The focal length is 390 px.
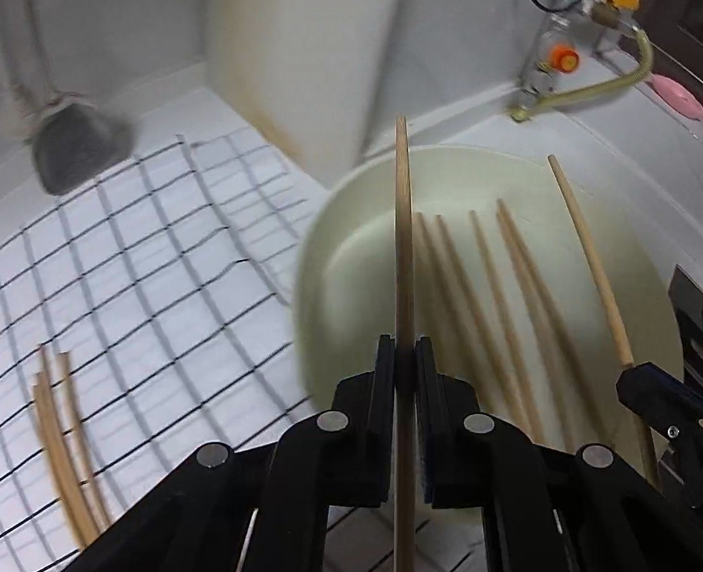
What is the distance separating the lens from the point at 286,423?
246mm

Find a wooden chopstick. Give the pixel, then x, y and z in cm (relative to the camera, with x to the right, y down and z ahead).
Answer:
[403, 233], at (2.0, -2.1, 15.0)

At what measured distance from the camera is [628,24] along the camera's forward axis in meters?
0.266

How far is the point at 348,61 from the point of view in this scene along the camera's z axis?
0.814 ft

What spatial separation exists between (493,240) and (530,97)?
251 mm

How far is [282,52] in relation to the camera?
29.1cm

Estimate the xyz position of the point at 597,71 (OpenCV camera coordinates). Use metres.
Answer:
(0.315, -0.278, 0.368)

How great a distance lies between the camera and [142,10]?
29.8cm

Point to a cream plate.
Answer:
(342,246)

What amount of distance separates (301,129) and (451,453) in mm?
322

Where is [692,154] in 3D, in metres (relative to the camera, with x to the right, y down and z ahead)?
(0.427, -0.158, 0.322)

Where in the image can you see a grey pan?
(73, 145)

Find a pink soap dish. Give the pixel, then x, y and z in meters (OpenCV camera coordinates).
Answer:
(681, 95), at (0.428, -0.244, 0.318)

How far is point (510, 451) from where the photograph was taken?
0.069 m

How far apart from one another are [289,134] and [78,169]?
0.723 feet

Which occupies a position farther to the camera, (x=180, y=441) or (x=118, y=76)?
(x=118, y=76)

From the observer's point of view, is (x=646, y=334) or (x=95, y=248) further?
(x=95, y=248)

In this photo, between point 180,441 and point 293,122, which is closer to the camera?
point 180,441

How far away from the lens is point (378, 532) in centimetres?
21.3

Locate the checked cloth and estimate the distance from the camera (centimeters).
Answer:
(123, 284), 28.2 centimeters

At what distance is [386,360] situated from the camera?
10.9cm

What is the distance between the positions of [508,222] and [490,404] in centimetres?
16.8
